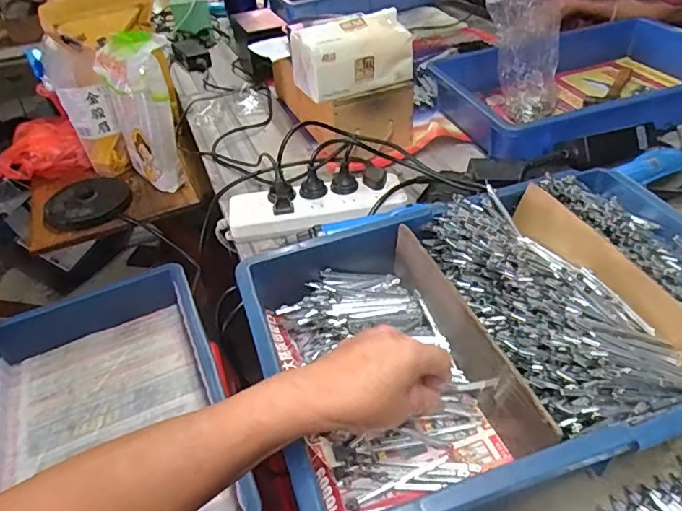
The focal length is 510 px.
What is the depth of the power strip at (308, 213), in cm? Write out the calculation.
Endpoints: (228, 221), (404, 192)
True span ≈ 23.3 cm
Span in pixels = √((404 − 228)² + (221 − 192)²) = 178 px
Depth = focal length × true span ÷ span in pixels = 510 × 23.3 ÷ 178 = 66.8 cm
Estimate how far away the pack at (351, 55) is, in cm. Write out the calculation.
Endpoints: (292, 70), (412, 41)
True span ≈ 17.5 cm
Span in pixels = √((412 − 292)² + (70 − 41)²) = 123 px
Depth = focal length × true span ÷ span in pixels = 510 × 17.5 ÷ 123 = 72.6 cm
